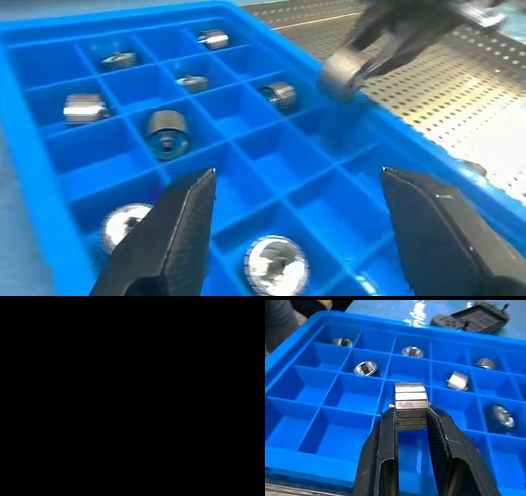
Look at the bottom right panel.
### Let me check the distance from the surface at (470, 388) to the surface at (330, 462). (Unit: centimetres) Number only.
16.2

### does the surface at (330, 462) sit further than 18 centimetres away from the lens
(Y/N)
N

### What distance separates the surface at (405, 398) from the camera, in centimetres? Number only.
10.3

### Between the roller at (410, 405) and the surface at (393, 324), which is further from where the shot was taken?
surface at (393, 324)

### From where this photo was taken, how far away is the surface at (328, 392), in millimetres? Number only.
157

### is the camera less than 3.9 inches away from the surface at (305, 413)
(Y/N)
N

